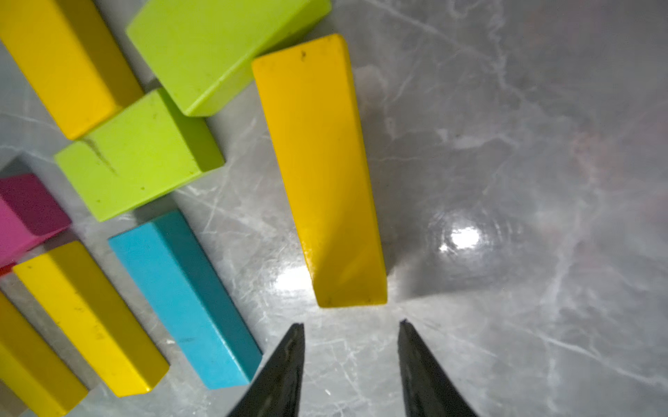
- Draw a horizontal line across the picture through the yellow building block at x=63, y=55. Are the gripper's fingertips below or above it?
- Below
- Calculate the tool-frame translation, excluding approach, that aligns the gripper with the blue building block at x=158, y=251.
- 81 mm to the left and 25 mm up
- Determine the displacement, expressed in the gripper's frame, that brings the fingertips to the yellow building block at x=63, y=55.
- 97 mm to the left, 94 mm up and 30 mm forward
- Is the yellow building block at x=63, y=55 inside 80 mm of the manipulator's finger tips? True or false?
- False
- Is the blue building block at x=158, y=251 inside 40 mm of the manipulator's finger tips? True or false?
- False
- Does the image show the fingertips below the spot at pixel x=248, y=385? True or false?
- False
